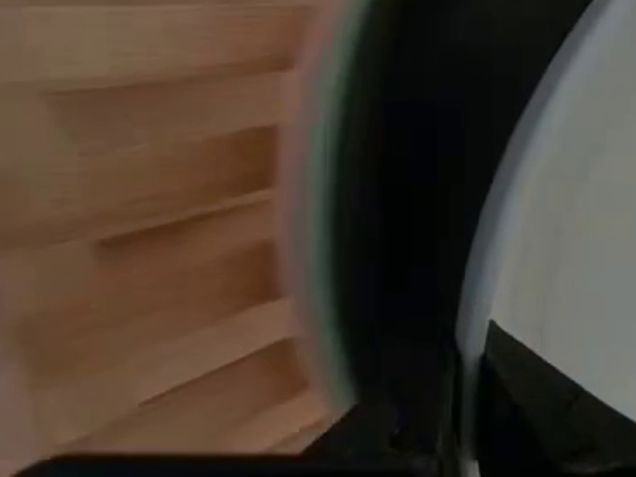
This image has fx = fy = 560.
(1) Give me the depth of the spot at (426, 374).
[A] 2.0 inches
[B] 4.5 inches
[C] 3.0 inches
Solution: C
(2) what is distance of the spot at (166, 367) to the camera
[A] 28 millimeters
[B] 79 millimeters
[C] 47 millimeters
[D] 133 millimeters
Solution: D
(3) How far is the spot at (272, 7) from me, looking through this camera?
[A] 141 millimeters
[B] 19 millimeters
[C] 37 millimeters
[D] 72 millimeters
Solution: A
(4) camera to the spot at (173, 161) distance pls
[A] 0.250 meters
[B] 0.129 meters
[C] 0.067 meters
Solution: B
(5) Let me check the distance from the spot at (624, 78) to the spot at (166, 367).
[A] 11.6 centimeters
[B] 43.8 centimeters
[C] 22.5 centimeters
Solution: A
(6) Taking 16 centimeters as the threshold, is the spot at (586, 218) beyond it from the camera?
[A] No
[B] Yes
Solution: A
